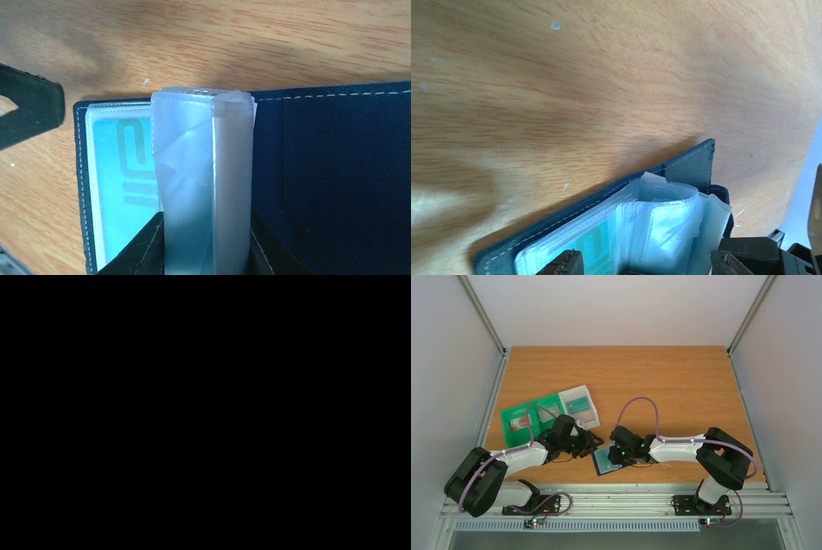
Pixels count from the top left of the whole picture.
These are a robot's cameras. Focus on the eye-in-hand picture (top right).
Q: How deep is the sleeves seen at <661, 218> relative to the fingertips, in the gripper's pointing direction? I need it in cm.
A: 3.7 centimeters along the approach axis.
